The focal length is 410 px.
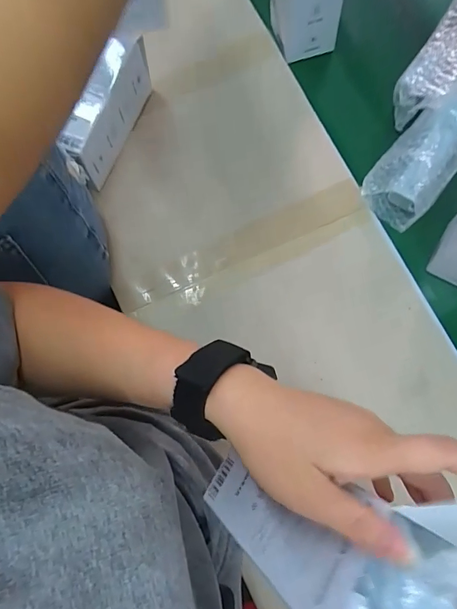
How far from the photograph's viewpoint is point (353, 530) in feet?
0.540

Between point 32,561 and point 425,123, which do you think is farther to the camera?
point 425,123

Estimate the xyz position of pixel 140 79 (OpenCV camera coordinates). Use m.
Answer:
(-0.105, -0.273, 0.559)

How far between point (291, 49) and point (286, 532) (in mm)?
617

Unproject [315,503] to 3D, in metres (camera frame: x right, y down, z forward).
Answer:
(0.040, 0.092, 0.174)

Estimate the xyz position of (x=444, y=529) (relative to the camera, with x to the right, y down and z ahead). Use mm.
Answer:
(98, 102, 166)

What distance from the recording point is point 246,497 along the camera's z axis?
266 millimetres

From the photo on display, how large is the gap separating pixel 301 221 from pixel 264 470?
38.4cm

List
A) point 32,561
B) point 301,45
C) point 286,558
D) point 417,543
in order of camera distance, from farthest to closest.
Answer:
1. point 301,45
2. point 286,558
3. point 417,543
4. point 32,561

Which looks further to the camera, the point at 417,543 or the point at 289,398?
the point at 289,398

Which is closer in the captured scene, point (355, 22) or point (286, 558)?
point (286, 558)

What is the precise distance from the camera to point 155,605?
0.520ft

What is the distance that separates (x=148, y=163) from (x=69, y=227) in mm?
175

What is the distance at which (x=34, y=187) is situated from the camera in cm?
38.9

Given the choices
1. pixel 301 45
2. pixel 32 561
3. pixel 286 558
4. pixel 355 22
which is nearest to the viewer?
pixel 32 561

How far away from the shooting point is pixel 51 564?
0.481ft

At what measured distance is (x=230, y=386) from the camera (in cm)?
21.3

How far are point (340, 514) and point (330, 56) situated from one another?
646 millimetres

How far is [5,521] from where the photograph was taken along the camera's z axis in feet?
0.472

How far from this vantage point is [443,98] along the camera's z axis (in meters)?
0.492

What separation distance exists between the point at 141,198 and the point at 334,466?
458 mm

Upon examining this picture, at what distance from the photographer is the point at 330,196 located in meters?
0.521

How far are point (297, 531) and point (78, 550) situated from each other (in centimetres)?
11.9
